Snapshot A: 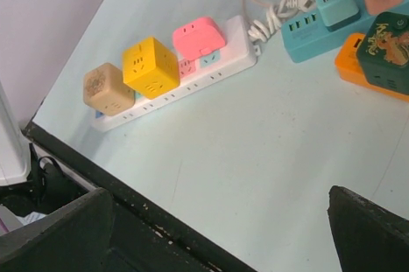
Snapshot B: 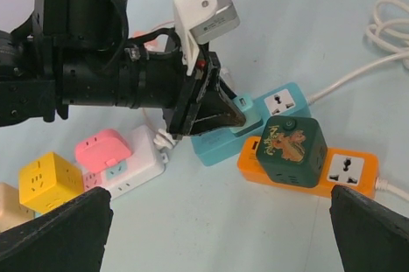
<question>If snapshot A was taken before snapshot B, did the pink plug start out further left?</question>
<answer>No</answer>
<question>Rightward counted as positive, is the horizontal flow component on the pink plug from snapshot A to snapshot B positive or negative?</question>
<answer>Negative</answer>
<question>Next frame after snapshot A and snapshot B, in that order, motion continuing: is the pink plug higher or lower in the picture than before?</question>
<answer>Lower</answer>
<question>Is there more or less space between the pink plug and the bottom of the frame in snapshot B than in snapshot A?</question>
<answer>Less</answer>
